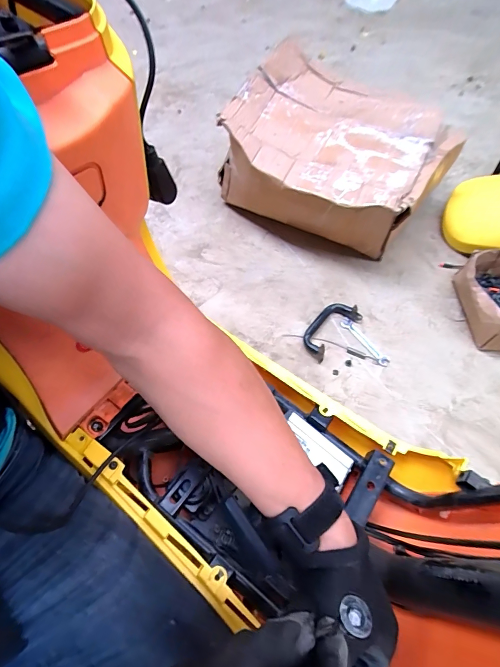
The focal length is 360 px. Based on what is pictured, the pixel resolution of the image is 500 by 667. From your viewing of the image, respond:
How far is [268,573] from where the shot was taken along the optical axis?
0.955 feet

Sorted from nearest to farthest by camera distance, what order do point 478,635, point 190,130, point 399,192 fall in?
point 478,635
point 399,192
point 190,130

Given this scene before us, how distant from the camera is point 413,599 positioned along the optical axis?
0.34 meters

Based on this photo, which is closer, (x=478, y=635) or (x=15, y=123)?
(x=15, y=123)

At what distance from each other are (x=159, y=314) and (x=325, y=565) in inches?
8.36

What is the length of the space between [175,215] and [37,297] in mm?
822

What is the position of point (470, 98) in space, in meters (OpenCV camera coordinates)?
(0.722, -0.770, 1.188)

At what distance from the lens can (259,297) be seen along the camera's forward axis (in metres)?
0.83

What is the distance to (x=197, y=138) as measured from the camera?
3.509ft

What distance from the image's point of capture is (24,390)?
1.269 ft

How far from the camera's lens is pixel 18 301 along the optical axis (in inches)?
7.67

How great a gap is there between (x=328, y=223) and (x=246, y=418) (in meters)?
0.65

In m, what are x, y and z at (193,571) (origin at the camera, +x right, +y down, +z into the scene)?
(-0.057, 0.243, 0.370)

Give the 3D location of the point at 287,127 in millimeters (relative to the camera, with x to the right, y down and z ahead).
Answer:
(77, -430, 756)

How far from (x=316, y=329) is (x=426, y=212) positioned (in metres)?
0.48

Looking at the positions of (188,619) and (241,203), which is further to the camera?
(241,203)

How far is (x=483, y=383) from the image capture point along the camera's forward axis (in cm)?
74.1

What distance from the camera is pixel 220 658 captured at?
0.21m

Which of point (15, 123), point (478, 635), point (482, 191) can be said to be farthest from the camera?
point (482, 191)

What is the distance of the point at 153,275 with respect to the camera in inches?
9.62

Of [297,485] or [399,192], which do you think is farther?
[399,192]

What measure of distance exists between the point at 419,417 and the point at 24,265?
717 mm

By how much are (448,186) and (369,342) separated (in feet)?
1.94
